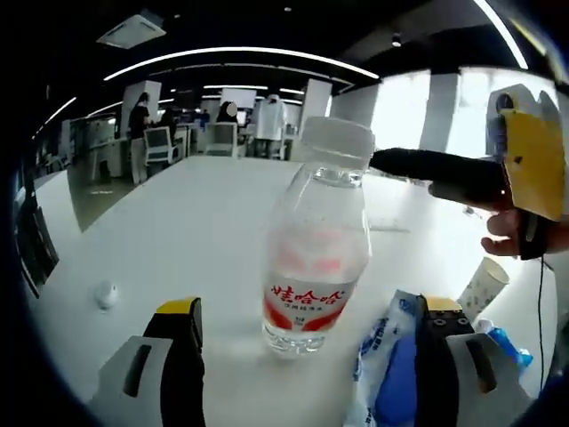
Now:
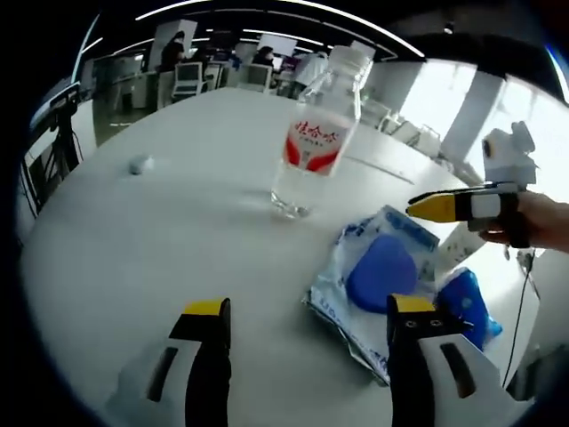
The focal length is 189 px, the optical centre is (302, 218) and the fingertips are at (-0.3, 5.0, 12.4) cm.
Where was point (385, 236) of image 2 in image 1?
[404, 334]
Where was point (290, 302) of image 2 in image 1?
out of view
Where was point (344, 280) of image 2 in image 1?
[372, 410]
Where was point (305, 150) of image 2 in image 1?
[297, 317]
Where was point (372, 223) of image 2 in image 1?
[388, 326]
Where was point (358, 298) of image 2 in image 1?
[389, 422]
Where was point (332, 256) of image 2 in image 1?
[355, 398]
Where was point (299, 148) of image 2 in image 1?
[287, 315]
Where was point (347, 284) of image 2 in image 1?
[375, 413]
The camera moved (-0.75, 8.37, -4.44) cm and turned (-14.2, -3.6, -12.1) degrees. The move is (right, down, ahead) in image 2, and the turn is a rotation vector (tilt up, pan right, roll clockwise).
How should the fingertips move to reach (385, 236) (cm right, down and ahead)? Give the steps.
Match in image 1: (404, 334)
Lens distortion: too large to triangulate
Depth ≈ 21.8 cm
Right of the camera ≈ 10.3 cm
Down from the camera ≈ 2.1 cm
Offset = (right, down, depth) - fingertips = (10.3, 2.1, 21.8) - (-0.3, 5.0, 12.4) = (10.6, -2.9, 9.4) cm
Between the fingers? no
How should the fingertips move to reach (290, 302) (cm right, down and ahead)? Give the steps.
Match in image 1: out of view, so can't triangulate
Depth ≈ 13.8 cm
Right of the camera ≈ -1.0 cm
Down from the camera ≈ 6.6 cm
Offset = (right, down, depth) - fingertips = (-1.0, 6.6, 13.8) - (-0.3, 5.0, 12.4) = (-0.7, 1.6, 1.4) cm
Between the fingers? maybe
